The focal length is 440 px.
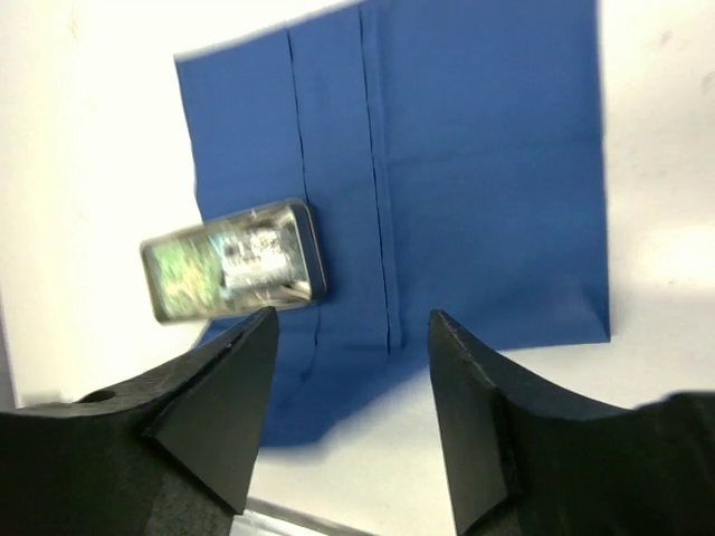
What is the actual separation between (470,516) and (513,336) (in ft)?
0.838

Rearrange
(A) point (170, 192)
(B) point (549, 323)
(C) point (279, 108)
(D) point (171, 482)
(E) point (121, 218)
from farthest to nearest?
(E) point (121, 218)
(A) point (170, 192)
(C) point (279, 108)
(B) point (549, 323)
(D) point (171, 482)

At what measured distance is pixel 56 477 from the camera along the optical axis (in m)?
0.050

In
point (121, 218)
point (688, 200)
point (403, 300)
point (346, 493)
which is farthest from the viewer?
point (121, 218)

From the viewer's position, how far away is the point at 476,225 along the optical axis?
32.8 cm

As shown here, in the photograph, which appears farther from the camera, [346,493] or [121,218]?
[121,218]

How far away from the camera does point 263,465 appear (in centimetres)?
45.7

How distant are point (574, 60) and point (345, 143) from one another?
17.6cm

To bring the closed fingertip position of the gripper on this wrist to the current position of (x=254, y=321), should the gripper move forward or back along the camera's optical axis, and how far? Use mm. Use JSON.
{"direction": "back", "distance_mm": 20}

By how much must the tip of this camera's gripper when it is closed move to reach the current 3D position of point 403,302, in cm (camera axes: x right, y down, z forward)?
(3.6, 1.1, 21.2)

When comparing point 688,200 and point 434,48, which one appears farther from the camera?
point 434,48

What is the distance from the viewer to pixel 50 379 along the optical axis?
0.606 meters

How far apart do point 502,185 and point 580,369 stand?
0.468 feet

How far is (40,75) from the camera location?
52.4 centimetres

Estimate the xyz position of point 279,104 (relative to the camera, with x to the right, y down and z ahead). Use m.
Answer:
(-0.076, -0.142, 0.386)

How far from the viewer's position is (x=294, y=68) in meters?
0.375

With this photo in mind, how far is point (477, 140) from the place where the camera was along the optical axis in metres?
0.320

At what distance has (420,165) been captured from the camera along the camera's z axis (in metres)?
0.340

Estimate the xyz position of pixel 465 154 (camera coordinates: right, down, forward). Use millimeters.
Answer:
(73, -82, 325)

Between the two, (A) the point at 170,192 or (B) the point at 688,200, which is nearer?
(B) the point at 688,200

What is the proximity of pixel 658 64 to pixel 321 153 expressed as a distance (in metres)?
0.246

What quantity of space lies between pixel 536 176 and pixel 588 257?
66 mm

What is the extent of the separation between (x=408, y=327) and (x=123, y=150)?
0.371 metres

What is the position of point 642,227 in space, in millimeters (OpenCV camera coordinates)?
(180, -25, 284)

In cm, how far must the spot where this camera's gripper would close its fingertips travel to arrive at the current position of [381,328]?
22.8

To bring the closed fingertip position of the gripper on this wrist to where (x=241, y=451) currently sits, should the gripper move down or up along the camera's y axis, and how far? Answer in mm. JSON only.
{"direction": "down", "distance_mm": 28}

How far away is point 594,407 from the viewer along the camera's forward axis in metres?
0.071
